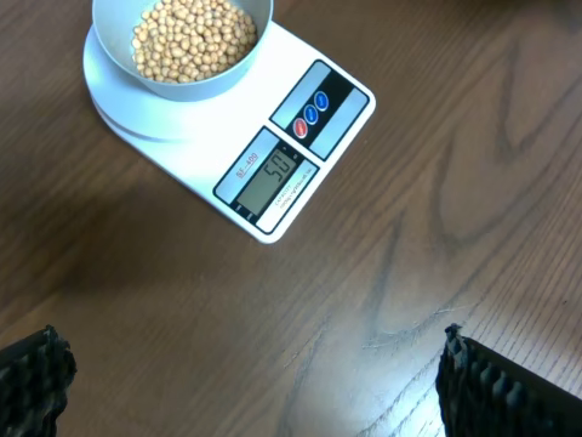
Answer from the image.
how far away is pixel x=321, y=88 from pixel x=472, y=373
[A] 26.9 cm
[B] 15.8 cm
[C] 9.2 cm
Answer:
[A]
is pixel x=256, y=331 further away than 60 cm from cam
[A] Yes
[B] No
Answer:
[B]
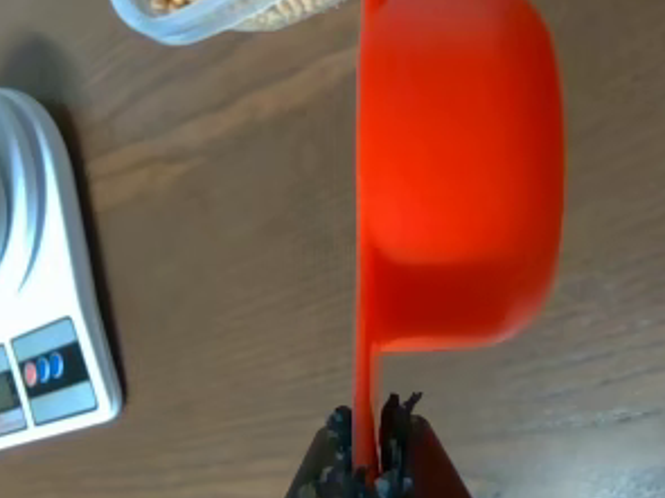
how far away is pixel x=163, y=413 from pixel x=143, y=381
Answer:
2.3 cm
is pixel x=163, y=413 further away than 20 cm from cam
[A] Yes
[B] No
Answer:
[A]
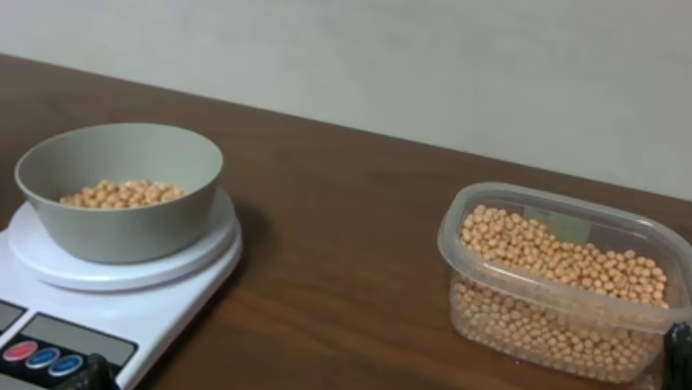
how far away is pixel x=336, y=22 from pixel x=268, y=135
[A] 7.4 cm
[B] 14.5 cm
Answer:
[B]
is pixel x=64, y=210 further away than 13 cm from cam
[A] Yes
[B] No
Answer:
[A]
